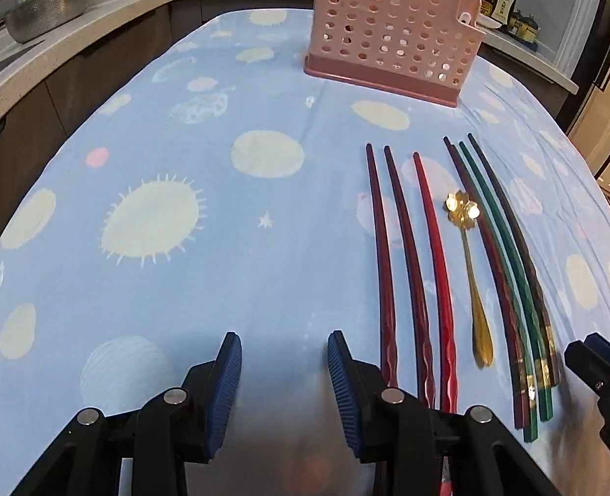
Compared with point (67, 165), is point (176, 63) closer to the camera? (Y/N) N
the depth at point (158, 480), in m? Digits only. 0.043
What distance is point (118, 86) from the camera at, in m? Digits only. 0.480
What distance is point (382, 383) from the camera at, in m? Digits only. 0.087
